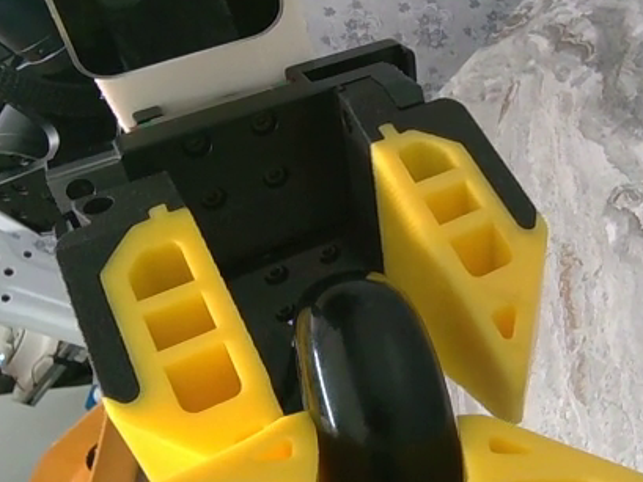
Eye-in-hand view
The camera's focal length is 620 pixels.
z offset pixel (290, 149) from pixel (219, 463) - 7.1 cm
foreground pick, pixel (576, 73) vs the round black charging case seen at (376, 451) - The round black charging case seen at (376, 451)
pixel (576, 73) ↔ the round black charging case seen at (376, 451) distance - 53.5 cm
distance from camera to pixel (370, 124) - 13.6 cm
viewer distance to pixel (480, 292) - 11.3 cm
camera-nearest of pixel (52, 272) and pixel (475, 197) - Pixel (475, 197)
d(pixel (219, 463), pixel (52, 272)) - 42.5 cm
